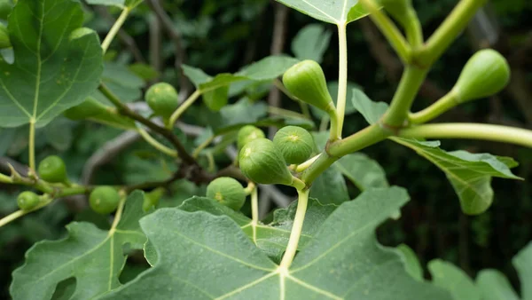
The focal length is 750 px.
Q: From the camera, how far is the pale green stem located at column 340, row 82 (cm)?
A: approximately 42.7 cm
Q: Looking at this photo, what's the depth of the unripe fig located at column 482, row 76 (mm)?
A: approximately 344 mm
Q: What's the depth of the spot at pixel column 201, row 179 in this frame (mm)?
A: approximately 591 mm
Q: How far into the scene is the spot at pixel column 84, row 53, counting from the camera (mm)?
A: approximately 487 mm
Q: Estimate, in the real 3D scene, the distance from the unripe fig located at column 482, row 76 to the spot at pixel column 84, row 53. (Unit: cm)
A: approximately 26.2 cm
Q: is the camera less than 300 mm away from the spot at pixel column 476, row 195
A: no
